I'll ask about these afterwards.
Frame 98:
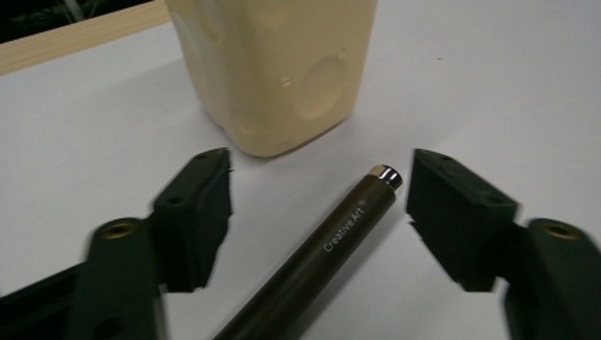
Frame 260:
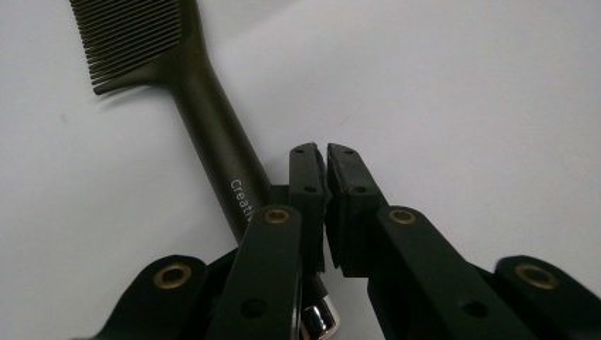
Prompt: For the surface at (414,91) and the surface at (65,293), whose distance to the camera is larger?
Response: surface at (414,91)

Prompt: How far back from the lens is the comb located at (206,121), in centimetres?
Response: 11.0

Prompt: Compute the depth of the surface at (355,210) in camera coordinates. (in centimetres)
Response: 7.6

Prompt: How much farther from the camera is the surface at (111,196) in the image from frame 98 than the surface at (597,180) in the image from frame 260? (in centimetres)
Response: 2.9

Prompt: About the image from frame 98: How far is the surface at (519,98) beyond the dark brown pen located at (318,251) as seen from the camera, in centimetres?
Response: 8.7

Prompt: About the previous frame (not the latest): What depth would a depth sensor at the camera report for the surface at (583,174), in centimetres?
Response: 17.1

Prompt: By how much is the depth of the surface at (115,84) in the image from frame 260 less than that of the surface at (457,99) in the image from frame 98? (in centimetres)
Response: 8.8

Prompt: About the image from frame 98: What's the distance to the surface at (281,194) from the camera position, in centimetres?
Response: 16.2

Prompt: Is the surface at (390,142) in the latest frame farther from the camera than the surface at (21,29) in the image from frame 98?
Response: no

